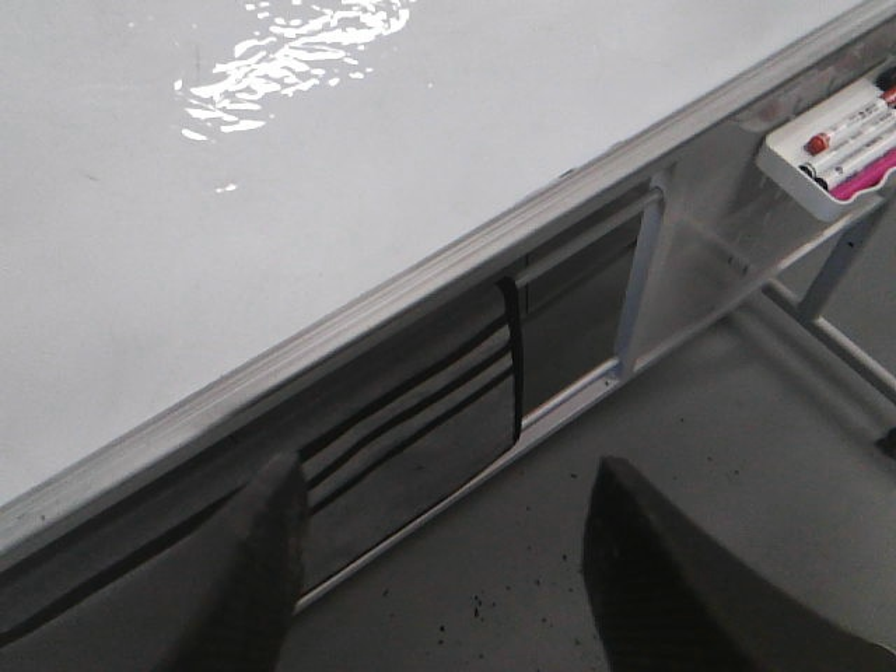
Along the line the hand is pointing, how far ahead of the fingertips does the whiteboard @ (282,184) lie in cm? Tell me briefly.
21.9 cm more.
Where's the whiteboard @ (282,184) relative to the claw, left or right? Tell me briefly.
For the whiteboard @ (282,184), it's left.
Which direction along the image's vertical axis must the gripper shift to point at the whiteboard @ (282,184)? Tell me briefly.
Shift up.
